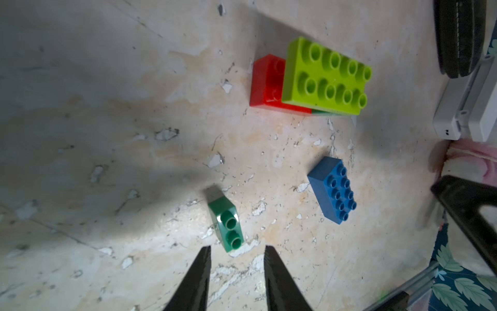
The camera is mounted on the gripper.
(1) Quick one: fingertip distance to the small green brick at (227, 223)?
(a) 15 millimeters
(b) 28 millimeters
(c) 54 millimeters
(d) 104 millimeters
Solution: b
